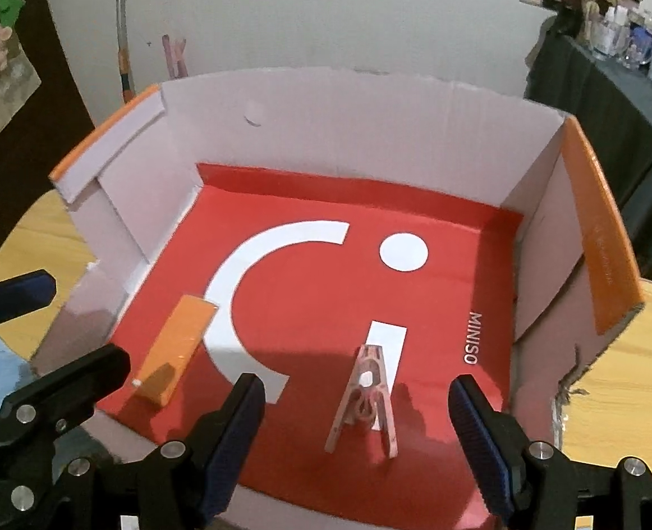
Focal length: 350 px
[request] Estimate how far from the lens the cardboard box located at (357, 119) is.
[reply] Around 20.1 cm.
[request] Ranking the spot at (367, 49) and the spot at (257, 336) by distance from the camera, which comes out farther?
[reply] The spot at (367, 49).
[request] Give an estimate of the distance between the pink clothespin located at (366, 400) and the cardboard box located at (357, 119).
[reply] Around 16.1 cm.
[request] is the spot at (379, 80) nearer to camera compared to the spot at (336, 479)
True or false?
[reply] False.
